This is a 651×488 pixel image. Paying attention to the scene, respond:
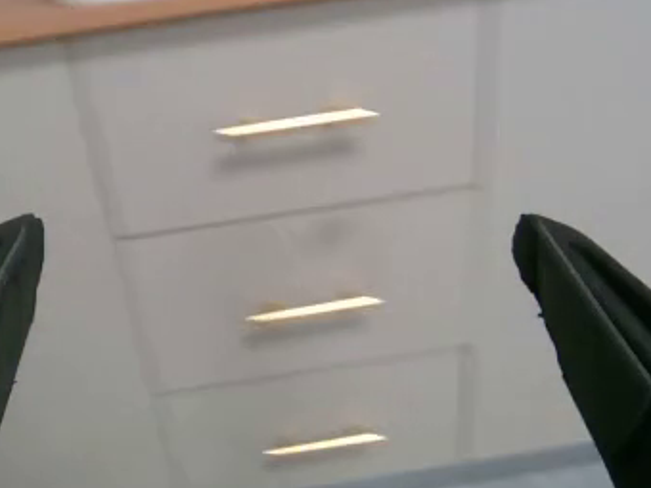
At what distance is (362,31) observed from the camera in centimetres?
60.6

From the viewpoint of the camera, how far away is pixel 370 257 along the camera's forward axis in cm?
73.6

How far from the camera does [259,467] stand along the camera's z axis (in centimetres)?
86.1

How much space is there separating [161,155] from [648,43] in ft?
1.651

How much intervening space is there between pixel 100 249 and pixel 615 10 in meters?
0.572

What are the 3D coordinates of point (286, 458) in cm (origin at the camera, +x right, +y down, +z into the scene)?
(-5.6, 29.6, 86.2)

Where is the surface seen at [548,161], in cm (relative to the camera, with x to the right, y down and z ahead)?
(24.1, -9.0, 72.9)

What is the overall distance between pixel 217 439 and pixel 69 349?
0.775ft

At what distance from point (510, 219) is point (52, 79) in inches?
20.46

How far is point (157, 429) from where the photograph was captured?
2.600 ft

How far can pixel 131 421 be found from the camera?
0.777 meters

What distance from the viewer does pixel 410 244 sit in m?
0.740

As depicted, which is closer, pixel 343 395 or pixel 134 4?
pixel 134 4

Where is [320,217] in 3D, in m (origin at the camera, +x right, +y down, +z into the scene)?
(-0.008, -0.029, 0.695)

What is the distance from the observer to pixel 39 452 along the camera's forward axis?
77.3 cm

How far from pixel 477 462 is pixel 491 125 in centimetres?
56.7

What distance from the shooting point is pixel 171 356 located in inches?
29.12

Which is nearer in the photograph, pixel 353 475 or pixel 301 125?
pixel 301 125

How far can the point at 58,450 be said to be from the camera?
0.777 meters

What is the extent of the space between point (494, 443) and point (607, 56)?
541 mm
